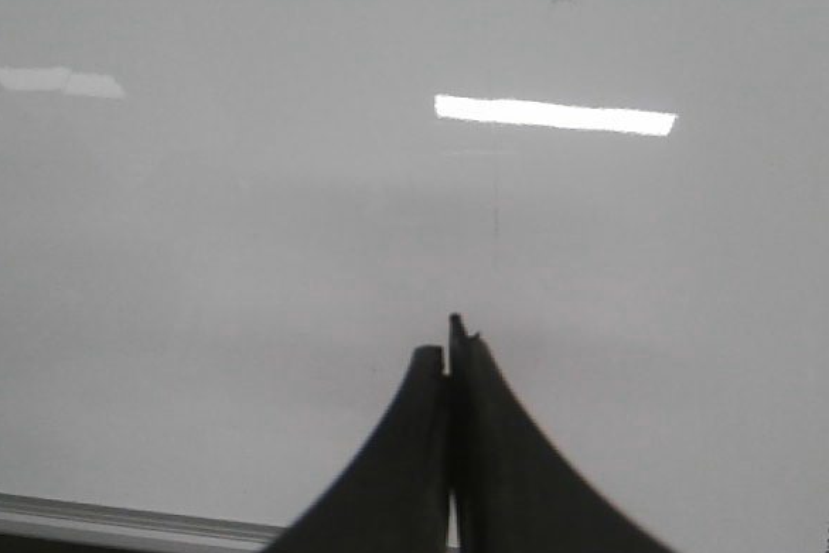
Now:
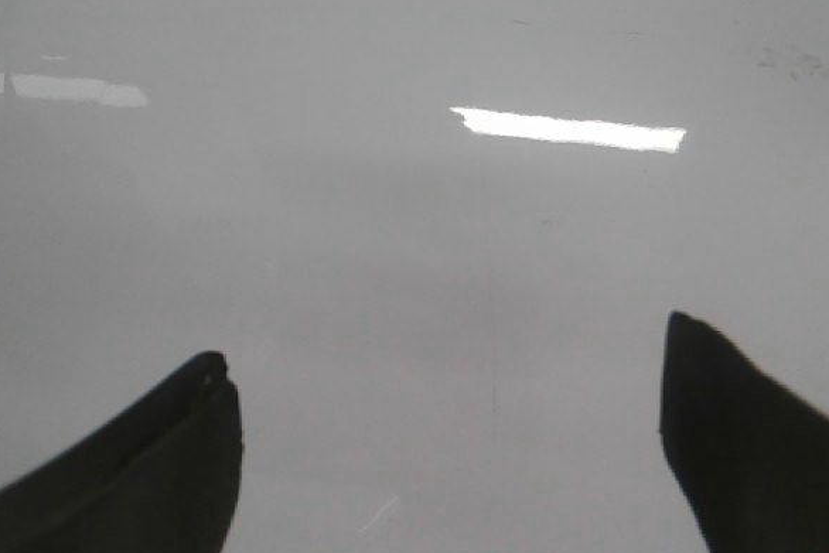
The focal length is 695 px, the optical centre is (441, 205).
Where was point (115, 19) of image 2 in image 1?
out of view
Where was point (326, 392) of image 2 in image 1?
[292, 210]
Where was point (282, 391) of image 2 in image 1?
[239, 210]
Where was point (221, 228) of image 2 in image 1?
[161, 19]
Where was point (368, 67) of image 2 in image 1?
out of view
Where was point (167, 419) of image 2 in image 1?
on the gripper
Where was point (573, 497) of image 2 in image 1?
[593, 320]
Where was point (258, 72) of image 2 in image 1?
out of view
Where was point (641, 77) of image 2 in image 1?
out of view
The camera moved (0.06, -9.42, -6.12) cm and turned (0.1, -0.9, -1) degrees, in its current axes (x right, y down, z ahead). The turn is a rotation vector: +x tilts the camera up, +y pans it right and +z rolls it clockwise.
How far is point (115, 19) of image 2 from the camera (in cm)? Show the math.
Same point in image 1: out of view, so can't triangulate
Depth ~ 37.1 cm
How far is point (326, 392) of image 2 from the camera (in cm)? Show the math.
Same point in image 1: (292, 210)
Lens distortion: small
Corrected for the turn = (292, 210) rotated by (-0.1, 0.9, 1) degrees = (303, 209)
Shift in y = 209 - 392 = -183 px
Pixels from centre = 209 - 205 = 4 px
Depth = (focal length * move down - pixels from centre * move ahead) / shift = (695 * (-9.42) - 4 * (-6.12)) / (-183) = (-6546.9 - (-24.48)) / (-183) = -6522.42 / (-183) = 35.6 cm
